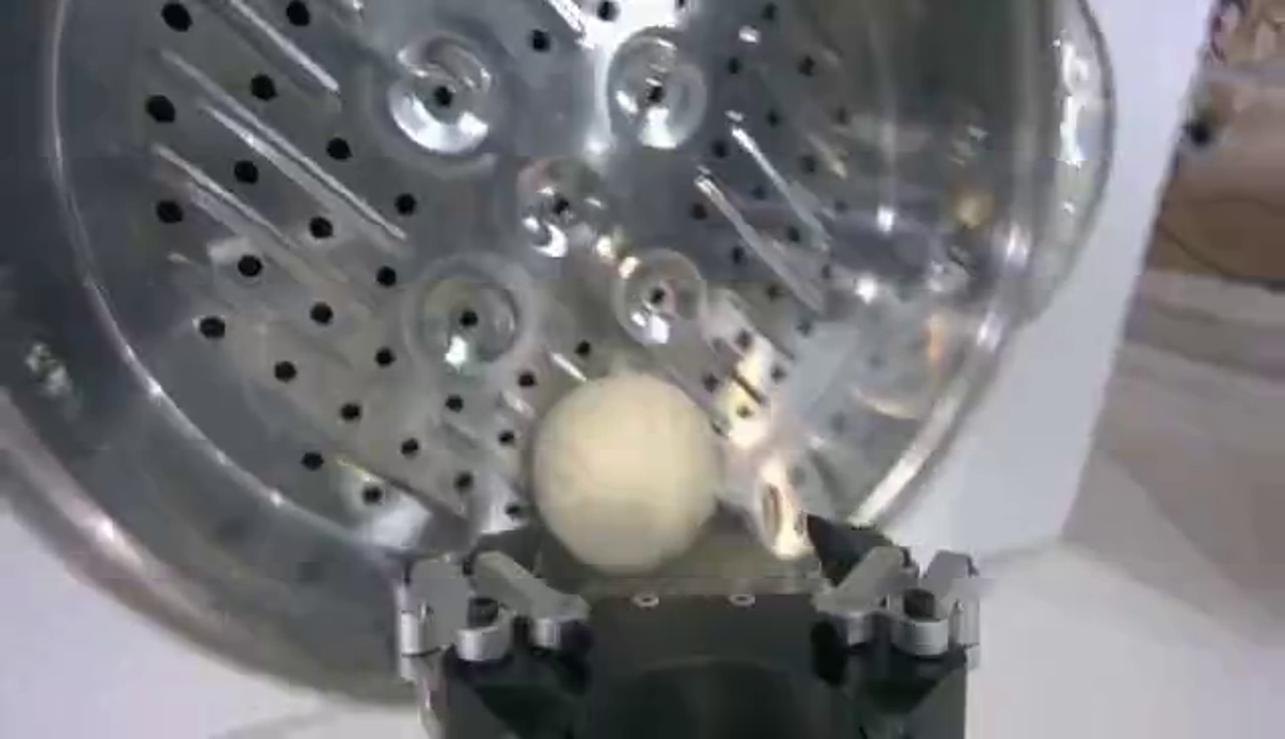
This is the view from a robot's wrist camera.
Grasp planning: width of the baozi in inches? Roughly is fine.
about 3 in

